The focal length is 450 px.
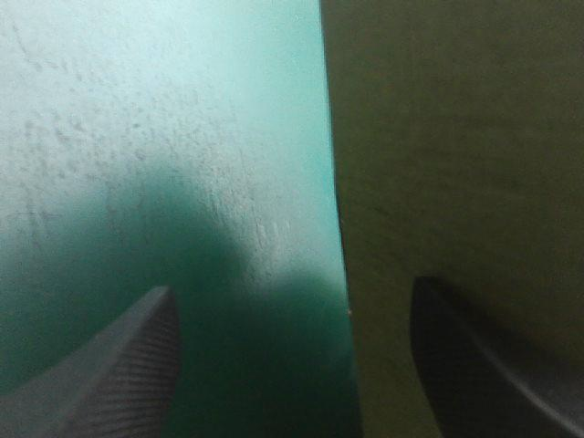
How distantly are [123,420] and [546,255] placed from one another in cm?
8.6

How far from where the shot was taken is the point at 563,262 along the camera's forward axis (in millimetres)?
86

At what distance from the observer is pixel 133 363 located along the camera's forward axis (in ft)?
0.29

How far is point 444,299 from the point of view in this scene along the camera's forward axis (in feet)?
0.33

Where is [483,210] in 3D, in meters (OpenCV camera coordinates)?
(0.043, 0.003, 0.100)

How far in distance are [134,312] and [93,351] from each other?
1.5cm

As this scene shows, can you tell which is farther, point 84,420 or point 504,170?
point 504,170

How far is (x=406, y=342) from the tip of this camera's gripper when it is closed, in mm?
36

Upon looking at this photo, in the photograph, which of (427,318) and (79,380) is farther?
(427,318)

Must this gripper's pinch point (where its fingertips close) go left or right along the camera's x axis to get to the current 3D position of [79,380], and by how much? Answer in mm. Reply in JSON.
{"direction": "left", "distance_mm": 36}

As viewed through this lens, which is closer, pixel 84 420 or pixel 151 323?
pixel 84 420

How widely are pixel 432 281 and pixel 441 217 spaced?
0.053 feet

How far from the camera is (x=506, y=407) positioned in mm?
72

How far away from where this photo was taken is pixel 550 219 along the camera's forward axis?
87 mm

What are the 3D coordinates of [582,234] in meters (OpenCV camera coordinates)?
(0.053, 0.007, 0.082)

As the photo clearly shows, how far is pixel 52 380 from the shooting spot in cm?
7.6

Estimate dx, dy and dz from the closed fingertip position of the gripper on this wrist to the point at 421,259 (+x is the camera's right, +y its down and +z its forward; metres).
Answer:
(0.034, -0.015, 0.002)

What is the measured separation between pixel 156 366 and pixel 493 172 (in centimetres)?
8.5

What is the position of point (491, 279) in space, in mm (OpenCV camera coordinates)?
(45, 18, 101)

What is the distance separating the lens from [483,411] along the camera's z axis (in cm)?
8.1

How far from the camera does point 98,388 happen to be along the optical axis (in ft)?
0.24

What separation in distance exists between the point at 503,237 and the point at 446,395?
0.118 feet

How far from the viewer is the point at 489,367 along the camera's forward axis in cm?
7.8
